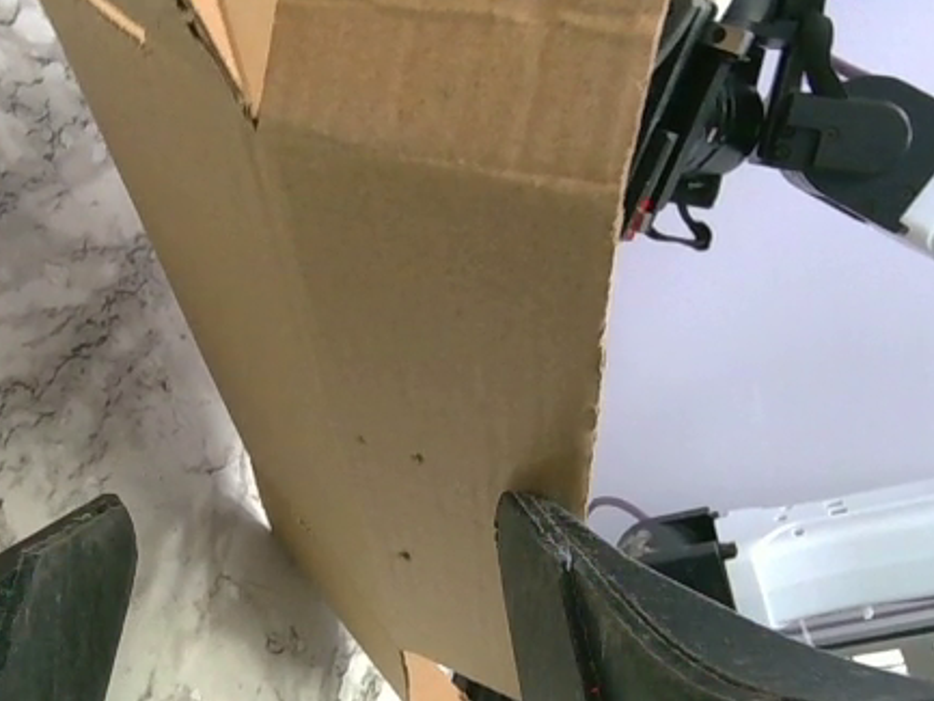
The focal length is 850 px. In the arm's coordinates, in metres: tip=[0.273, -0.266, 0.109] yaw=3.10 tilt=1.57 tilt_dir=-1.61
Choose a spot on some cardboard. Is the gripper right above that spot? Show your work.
Cardboard: pixel (413, 374)
Going straight down, the gripper lands at: (314, 511)
Error right in the image ≈ -0.012 m (as if seen from straight overhead; perspective puts the point's pixel right of the landing spot)
Error up in the image ≈ 0.010 m
Image right, in the arm's axes = (cos(yaw), sin(yaw)) = (cos(3.10), sin(3.10)) = (-0.999, 0.042)
Image up, in the arm's axes = (-sin(yaw), cos(yaw)) = (-0.042, -0.999)
Move = error right × image right + error up × image up = -0.012 × (-0.999, 0.042) + 0.010 × (-0.042, -0.999) = (0.012, -0.010) m
Goal = tip + move = (0.273, -0.266) + (0.012, -0.010) = (0.285, -0.276) m
Length of the move = √(0.012² + (-0.010)²) = 0.016 m
Lined up (within 0.02 m)? 0.016 < 0.02, so yes
